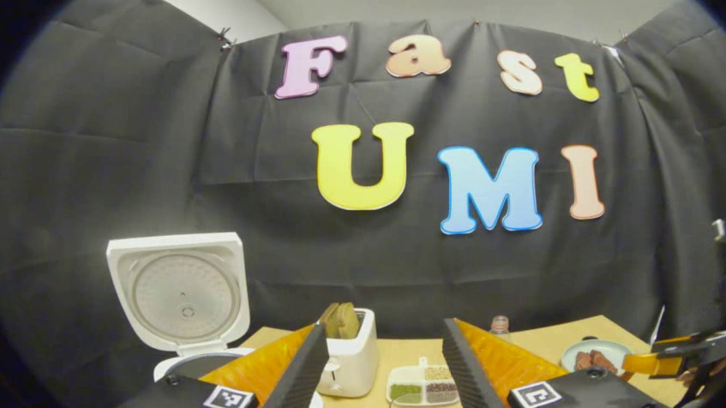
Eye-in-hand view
depth of the surface at <566, 52> = 0.832 m
the rice cooker near <199, 363> depth from viewpoint = 0.377 m
the surface at <595, 295> range from camera = 0.751 m
camera proximity the surface at <459, 199> vs the surface at <295, 367> = The surface at <295, 367>
